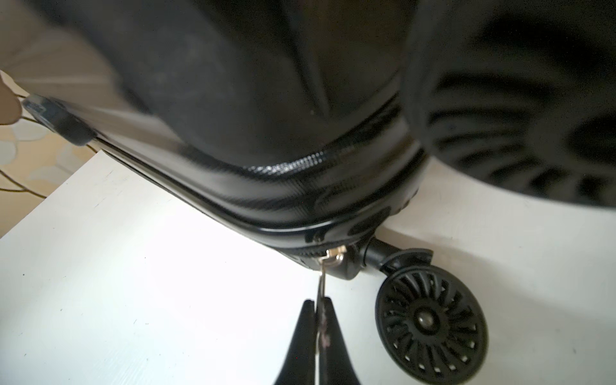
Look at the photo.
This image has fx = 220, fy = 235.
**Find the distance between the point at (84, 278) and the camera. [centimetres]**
27.8 centimetres or so.

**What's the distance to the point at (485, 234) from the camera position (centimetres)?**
It's about 15.8 centimetres away.

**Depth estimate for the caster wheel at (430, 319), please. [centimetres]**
About 12.5 centimetres from the camera.

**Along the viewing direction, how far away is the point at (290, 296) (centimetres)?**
Close to 18.1 centimetres.

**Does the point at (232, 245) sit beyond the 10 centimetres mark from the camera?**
Yep.

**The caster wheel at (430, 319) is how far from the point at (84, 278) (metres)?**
About 0.393 metres.

